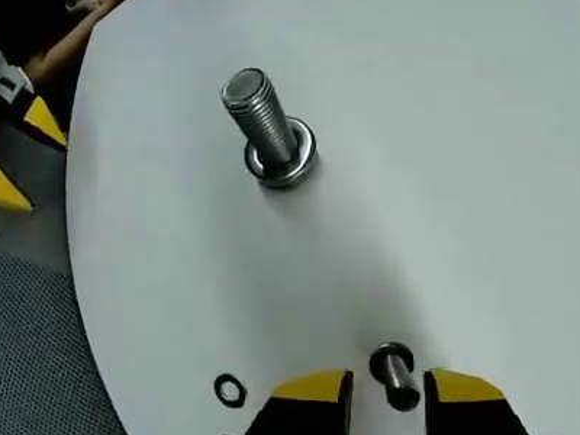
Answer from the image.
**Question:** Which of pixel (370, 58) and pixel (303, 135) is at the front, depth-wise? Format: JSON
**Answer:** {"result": "pixel (303, 135)"}

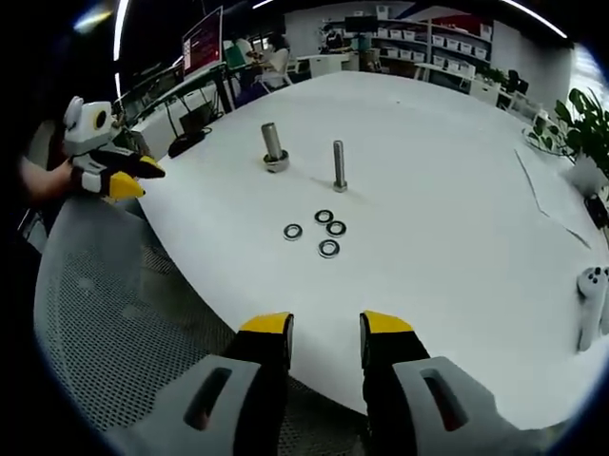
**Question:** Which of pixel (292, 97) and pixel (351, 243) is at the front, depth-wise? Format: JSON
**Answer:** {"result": "pixel (351, 243)"}

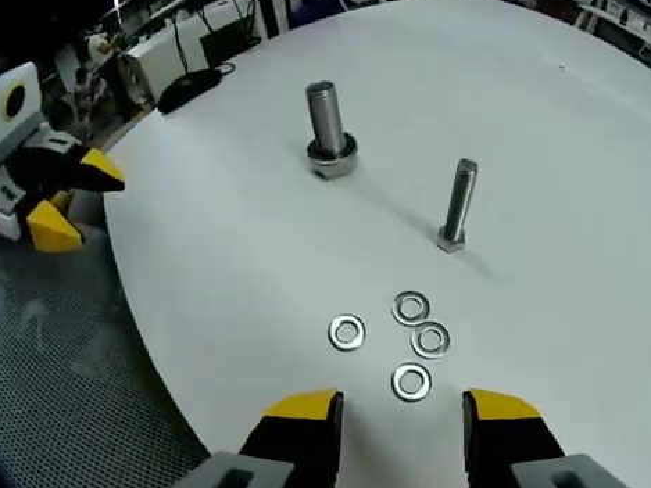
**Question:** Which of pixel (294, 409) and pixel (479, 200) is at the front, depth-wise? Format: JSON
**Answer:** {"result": "pixel (294, 409)"}

